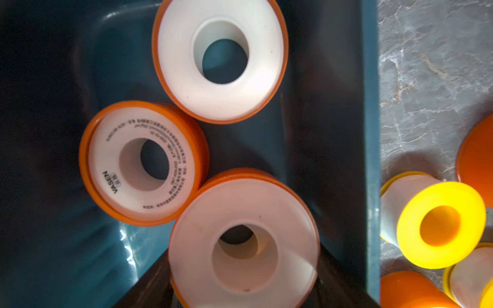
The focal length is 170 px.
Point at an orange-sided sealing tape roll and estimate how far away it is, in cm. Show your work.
Position in the image: (192, 23)
Opposite edges: (153, 61), (286, 61)
Size in pixels = 286 - 153 = 133 px
Physical size ≈ 7.1 cm
Distance from the camera = focal length · physical size / size in pixels = 170 · 7.1 / 133 = 9.1 cm
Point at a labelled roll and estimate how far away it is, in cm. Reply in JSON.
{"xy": [144, 201], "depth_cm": 10.7}
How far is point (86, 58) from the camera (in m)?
0.112
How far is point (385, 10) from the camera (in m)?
0.115
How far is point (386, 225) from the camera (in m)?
0.124
